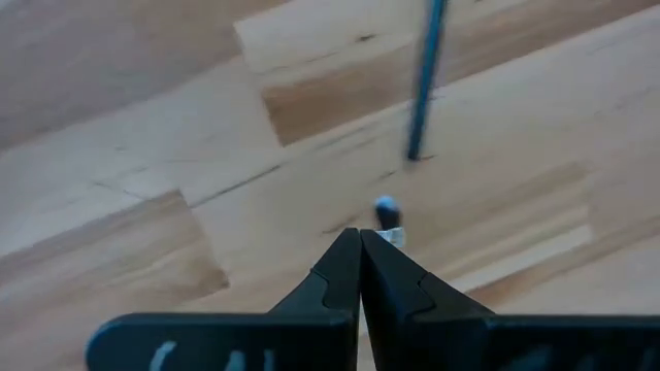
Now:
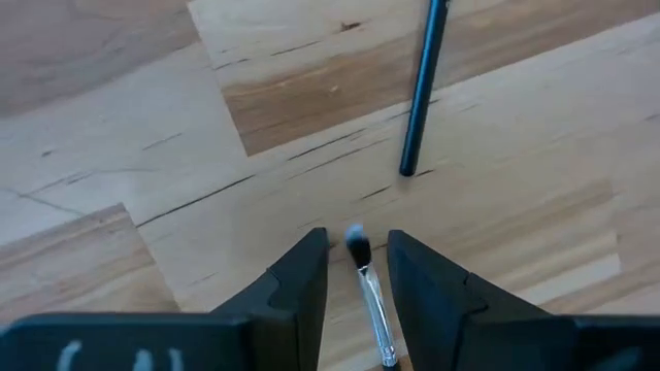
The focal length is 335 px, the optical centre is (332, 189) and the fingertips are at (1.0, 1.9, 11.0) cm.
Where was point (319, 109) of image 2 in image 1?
[340, 107]
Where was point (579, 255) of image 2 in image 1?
[556, 226]
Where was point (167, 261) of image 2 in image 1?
[216, 237]
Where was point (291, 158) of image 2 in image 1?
[318, 147]
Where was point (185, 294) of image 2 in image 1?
[230, 264]
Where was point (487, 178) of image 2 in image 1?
[477, 162]
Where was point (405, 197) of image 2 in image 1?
[412, 178]
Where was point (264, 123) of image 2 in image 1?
[295, 119]
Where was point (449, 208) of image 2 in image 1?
[447, 187]
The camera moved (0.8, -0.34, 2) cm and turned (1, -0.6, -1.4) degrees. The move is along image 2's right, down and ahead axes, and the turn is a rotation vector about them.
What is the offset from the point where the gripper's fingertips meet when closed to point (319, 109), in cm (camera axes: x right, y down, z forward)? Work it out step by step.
Match in image 1: (340, 107)
Lens distortion: small
Without the rotation = (340, 107) rotated by (-1, 0.6, 1.4) degrees = (345, 113)
Disparity in x = 345 - 319 = 26 px
Pixels from centre = 345 - 332 = 13 px
Depth = (focal length * move right - pixels from centre * move ahead) / disparity = (335 * 0.8 - 13 * 2) / 26 = (268 - 26) / 26 = 242 / 26 = 9.3 cm
Right of the camera = (x - centre x) * depth / focal length = (319 - 332) * 9.3 / 335 = -0.4 cm
Down from the camera = (y - centre y) * depth / focal length = (109 - 189) * 9.3 / 335 = -2.2 cm
Offset = (right, down, depth) - fingertips = (-0.4, -2.2, 9.3) - (1.0, 1.9, 11.0) = (-1.4, -4.1, -1.7) cm
Between the fingers? no
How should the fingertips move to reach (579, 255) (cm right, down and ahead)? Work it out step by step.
Match in image 1: (556, 226)
Lens distortion: small
Without the rotation = (556, 226) rotated by (-1, 0.6, 1.4) degrees = (561, 238)
Disparity in x = 561 - 579 = -18 px
Pixels from centre = 561 - 332 = 229 px
Depth = (focal length * move right - pixels from centre * move ahead) / disparity = (335 * 0.8 - 229 * 2) / (-18) = (268 - 458) / (-18) = -190 / (-18) = 10.6 cm
Right of the camera = (x - centre x) * depth / focal length = (579 - 332) * 10.6 / 335 = 7.8 cm
Down from the camera = (y - centre y) * depth / focal length = (255 - 189) * 10.6 / 335 = 2.1 cm
Offset = (right, down, depth) - fingertips = (7.8, 2.1, 10.6) - (1.0, 1.9, 11.0) = (6.8, 0.2, -0.4) cm
Between the fingers? no
